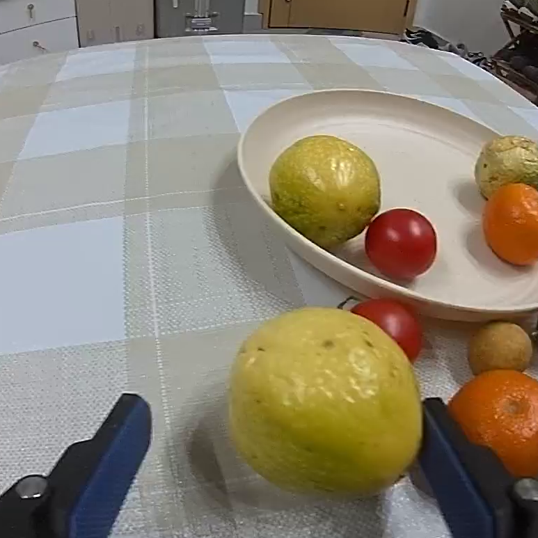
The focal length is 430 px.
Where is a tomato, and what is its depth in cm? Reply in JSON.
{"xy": [401, 244], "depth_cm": 16.8}
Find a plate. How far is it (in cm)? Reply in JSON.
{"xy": [424, 150], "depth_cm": 26.5}
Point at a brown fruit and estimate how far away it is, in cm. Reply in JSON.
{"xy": [498, 344], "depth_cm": 14.3}
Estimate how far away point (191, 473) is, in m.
0.124
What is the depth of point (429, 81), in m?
0.393
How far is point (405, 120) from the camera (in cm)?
28.0
